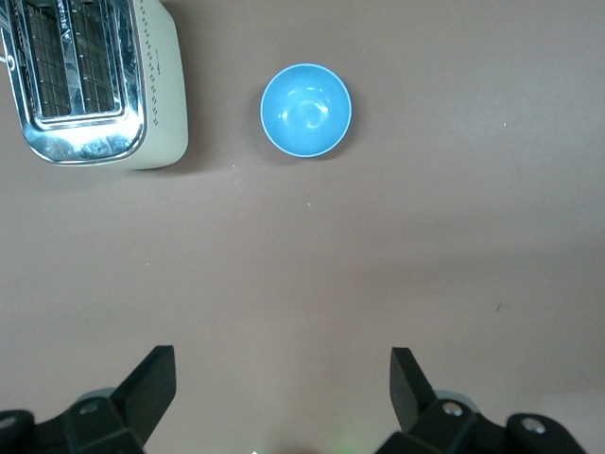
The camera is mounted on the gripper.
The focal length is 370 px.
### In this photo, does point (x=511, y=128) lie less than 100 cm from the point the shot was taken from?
yes

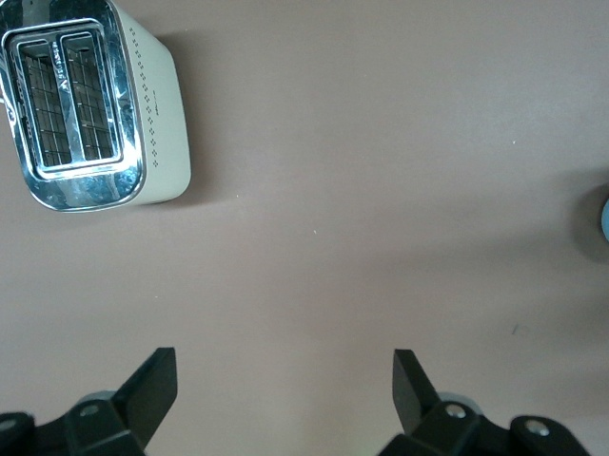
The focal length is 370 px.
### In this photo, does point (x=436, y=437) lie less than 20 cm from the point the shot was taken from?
yes

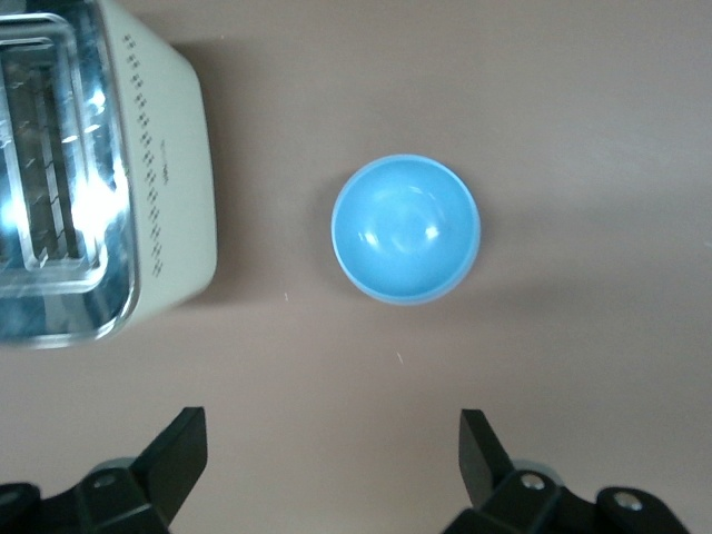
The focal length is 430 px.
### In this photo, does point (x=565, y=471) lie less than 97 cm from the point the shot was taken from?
yes

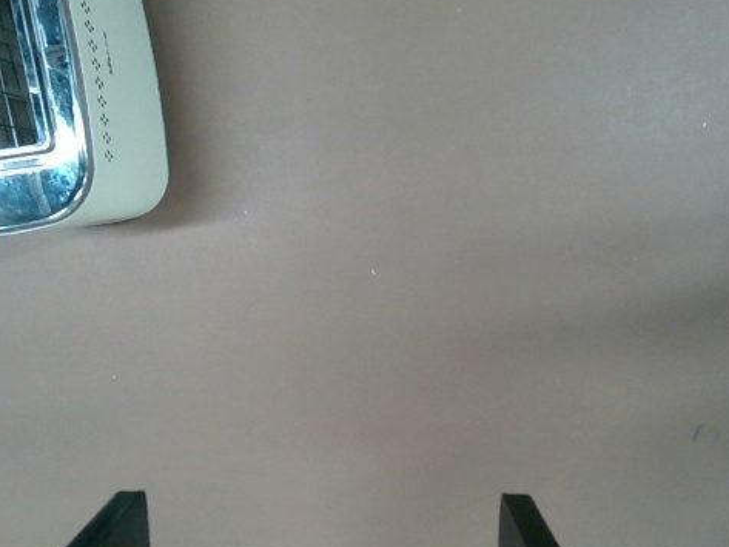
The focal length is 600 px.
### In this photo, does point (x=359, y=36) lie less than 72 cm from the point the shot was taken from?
yes

